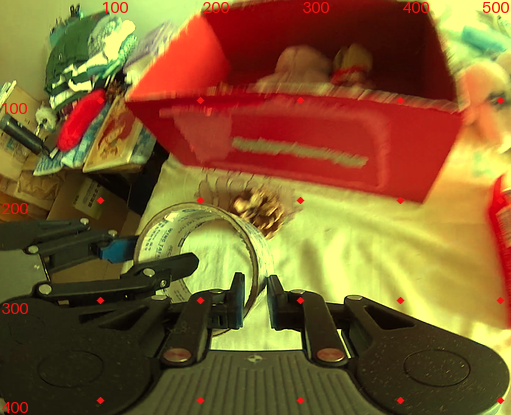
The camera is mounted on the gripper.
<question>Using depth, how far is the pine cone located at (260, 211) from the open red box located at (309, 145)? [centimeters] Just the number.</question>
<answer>7.4</answer>
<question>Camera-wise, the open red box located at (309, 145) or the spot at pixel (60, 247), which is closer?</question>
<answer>spot at pixel (60, 247)</answer>
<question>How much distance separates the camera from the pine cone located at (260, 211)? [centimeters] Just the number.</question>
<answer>23.7</answer>
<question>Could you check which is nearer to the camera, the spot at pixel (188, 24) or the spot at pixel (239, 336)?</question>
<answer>spot at pixel (239, 336)</answer>
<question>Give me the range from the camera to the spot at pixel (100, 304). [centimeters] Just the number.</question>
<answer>10.6</answer>
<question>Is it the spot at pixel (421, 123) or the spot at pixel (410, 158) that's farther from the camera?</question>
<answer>spot at pixel (410, 158)</answer>
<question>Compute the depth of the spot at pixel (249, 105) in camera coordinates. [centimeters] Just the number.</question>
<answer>18.2</answer>
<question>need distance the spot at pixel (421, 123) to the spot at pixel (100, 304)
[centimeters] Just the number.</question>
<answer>21.0</answer>
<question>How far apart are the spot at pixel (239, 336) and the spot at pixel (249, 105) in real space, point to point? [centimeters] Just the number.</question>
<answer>20.2</answer>
